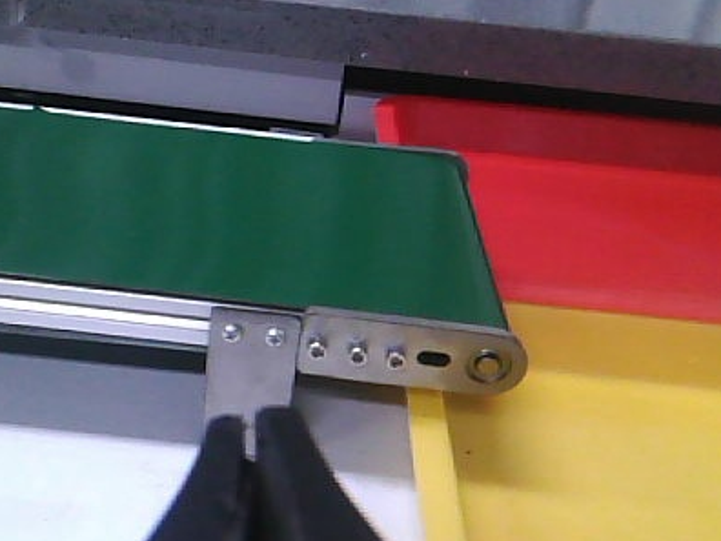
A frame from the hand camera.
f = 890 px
[request] where's the yellow tray at (629, 509) from the tool tip, lateral vertical and depth
I need it in meters.
[reply] 0.140 meters to the right, then 0.145 meters down, then 0.187 meters forward
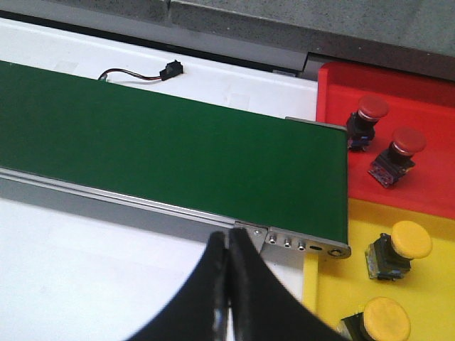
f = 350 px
[request] where's the yellow button at (386, 320) from the tool tip, lateral vertical and depth
I need it in meters.
[reply] 0.127 meters to the right, then 0.150 meters down, then 0.127 meters forward
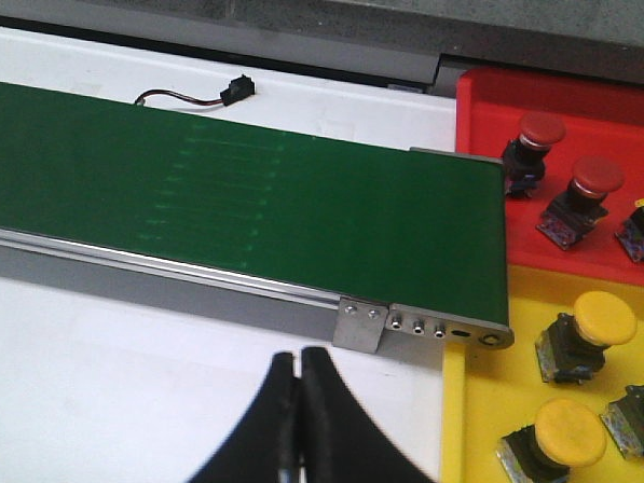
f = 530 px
[request] where's the yellow button at (571, 436) from the tool tip, lateral vertical and depth
I need it in meters.
[reply] 0.147 meters to the right, then 0.130 meters down, then 0.143 meters forward
